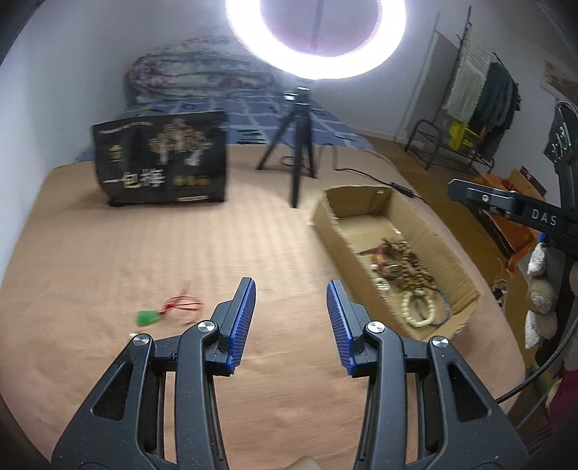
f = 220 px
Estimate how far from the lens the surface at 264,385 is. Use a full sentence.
In camera coordinates, the surface at 264,385 has a depth of 18.0 cm.

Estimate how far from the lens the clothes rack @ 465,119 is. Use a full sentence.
In camera coordinates, the clothes rack @ 465,119 has a depth of 141.1 cm.

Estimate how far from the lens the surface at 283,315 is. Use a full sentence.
In camera coordinates, the surface at 283,315 has a depth of 24.1 cm.

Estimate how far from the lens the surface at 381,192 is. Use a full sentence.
In camera coordinates, the surface at 381,192 has a depth of 37.1 cm.

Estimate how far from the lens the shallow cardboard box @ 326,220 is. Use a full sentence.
In camera coordinates, the shallow cardboard box @ 326,220 has a depth of 29.4 cm.

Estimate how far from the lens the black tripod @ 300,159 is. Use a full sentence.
In camera coordinates, the black tripod @ 300,159 has a depth of 36.2 cm.

